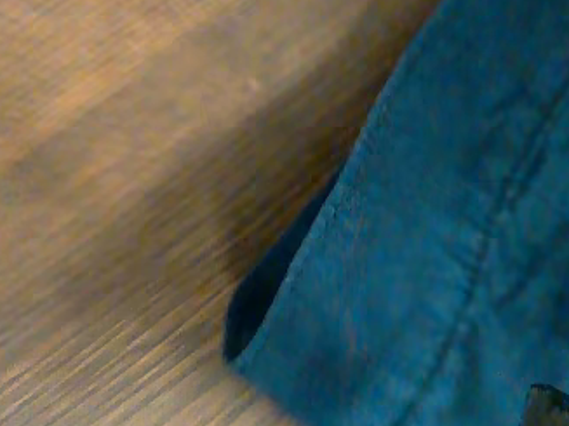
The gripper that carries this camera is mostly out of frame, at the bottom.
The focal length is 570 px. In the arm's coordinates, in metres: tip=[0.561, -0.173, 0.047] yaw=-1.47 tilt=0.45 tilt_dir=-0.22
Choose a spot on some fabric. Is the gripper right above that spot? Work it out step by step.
Fabric: at (552, 237)
Spot straight below the gripper: (222, 343)
Error right in the image ≈ 0.092 m
Error up in the image ≈ 0.028 m
Image right, in the arm's axes = (cos(yaw), sin(yaw)) = (cos(-1.47), sin(-1.47)) = (0.101, -0.995)
Image up, in the arm's axes = (-sin(yaw), cos(yaw)) = (0.995, 0.101)
Move = error right × image right + error up × image up = 0.092 × (0.101, -0.995) + 0.028 × (0.995, 0.101) = (0.037, -0.089) m
New position = tip + move = (0.561, -0.173) + (0.037, -0.089) = (0.598, -0.262) m
Distance to move = √(0.037² + (-0.089)²) = 0.096 m
Lined up (within 0.02 m)? 0.096 ≥ 0.02, so no
